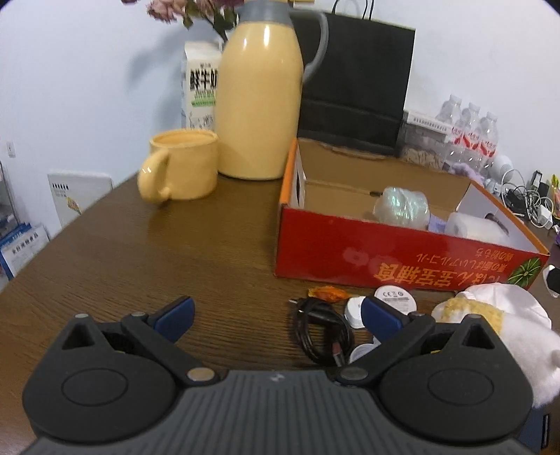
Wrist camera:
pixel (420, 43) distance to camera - 431 mm
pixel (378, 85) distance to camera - 424 mm
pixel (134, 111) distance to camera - 620 mm
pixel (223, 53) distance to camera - 322 mm
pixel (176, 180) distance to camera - 312 mm
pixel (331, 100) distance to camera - 463 mm
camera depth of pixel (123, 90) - 585 mm
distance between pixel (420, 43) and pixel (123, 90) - 812 mm
